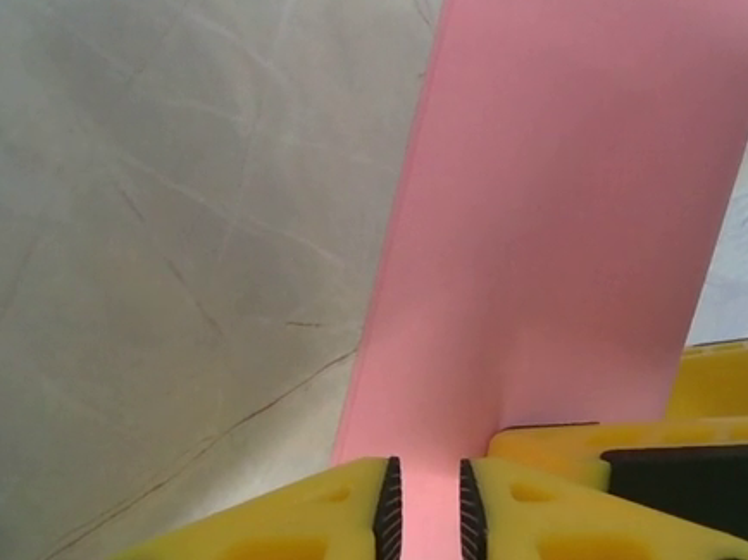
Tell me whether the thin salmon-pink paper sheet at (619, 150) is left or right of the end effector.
The thin salmon-pink paper sheet at (619, 150)? right.
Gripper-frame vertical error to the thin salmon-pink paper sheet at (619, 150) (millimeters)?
It's 32 mm up.
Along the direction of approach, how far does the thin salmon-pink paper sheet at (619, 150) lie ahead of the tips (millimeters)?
Estimated 49 mm.
